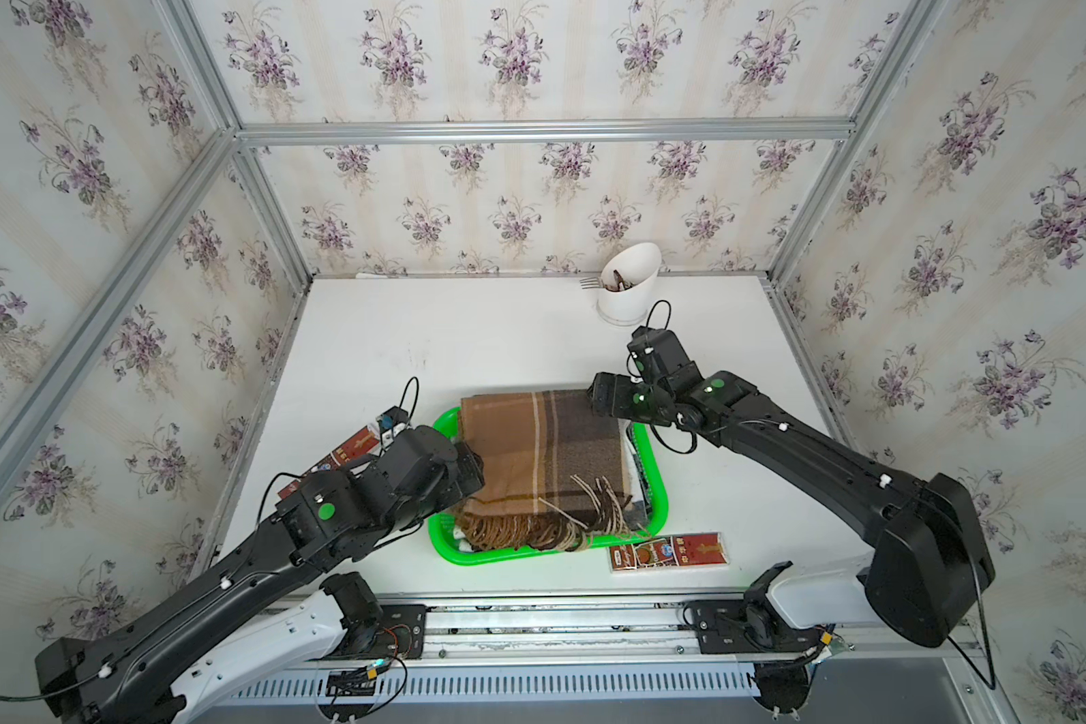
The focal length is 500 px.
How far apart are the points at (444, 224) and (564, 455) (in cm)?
62.5
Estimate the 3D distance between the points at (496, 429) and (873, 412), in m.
0.730
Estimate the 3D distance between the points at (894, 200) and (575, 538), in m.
0.829
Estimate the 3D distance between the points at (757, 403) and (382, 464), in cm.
42.1
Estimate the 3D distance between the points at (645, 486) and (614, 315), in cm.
41.8
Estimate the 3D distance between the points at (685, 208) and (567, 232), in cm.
27.5
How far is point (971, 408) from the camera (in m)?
0.760
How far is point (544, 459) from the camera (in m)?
0.809
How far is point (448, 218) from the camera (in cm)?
115.3
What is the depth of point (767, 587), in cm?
65.2
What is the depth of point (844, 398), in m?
1.045
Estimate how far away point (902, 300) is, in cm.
89.0
